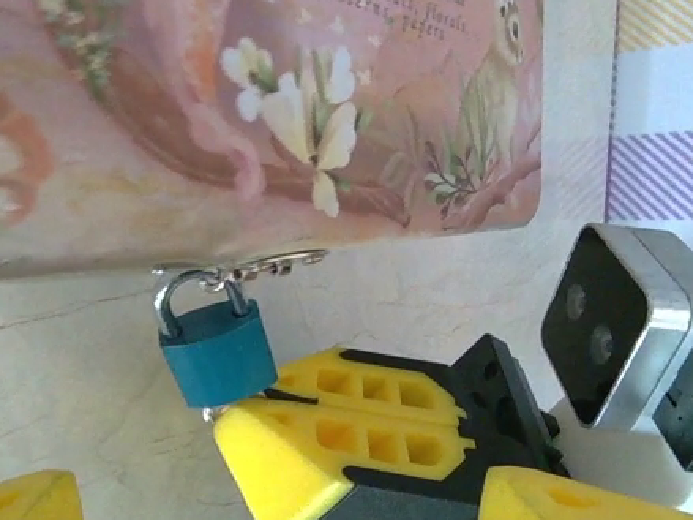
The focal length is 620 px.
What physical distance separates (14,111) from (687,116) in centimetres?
70.6

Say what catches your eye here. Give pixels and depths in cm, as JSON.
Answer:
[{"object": "padlock", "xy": [218, 348], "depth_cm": 14.1}]

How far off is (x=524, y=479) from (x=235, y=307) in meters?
0.079

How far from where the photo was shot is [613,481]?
0.569 feet

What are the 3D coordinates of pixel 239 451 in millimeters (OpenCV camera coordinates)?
(-28, 51, 161)

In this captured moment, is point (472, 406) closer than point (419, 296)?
Yes

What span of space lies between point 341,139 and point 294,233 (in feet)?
0.075

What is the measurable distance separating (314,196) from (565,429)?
0.418ft

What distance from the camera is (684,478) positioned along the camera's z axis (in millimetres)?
160

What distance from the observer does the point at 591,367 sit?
165 millimetres

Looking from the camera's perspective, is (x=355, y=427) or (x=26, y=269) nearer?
(x=26, y=269)

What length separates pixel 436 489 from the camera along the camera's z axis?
6.02 inches

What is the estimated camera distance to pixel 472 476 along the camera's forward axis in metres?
0.160

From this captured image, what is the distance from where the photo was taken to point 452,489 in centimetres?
15.4

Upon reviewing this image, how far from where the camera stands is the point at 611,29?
612 millimetres

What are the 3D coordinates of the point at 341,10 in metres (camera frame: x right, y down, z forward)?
(-0.001, -0.048, 0.120)

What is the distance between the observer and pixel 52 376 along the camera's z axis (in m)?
0.160

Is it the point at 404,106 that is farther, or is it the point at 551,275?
the point at 551,275
